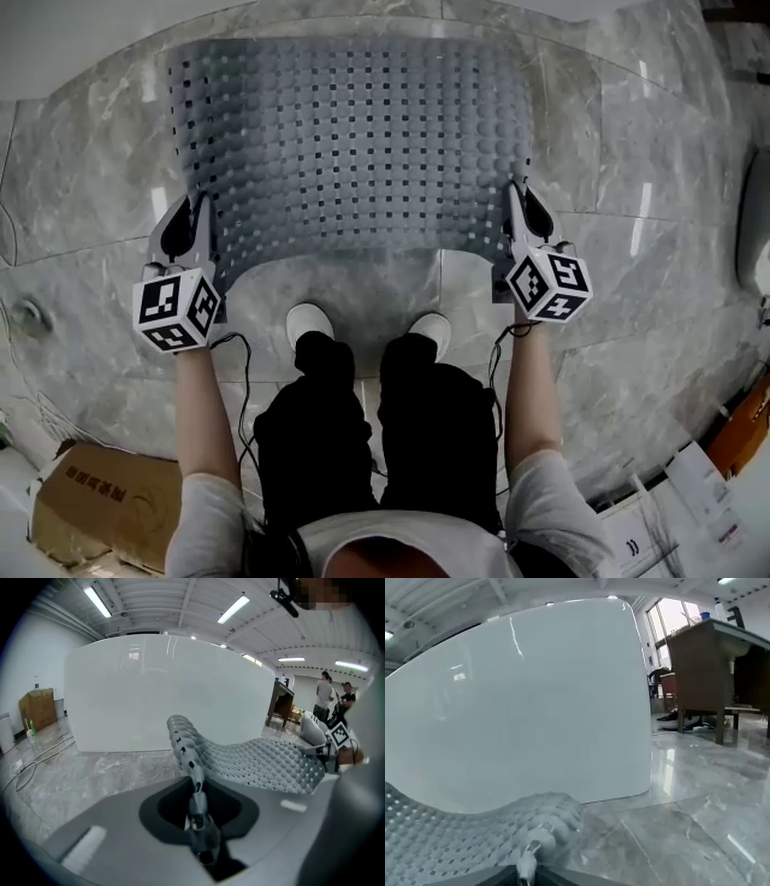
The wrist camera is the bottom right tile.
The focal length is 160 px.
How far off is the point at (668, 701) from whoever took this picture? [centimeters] Approximately 356.6 centimeters.
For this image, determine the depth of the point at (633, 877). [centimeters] Estimated at 21.6 centimeters.
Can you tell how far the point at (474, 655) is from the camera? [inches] Its depth is about 15.1 inches.
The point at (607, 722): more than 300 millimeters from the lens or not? Yes.
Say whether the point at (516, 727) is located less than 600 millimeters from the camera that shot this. Yes.
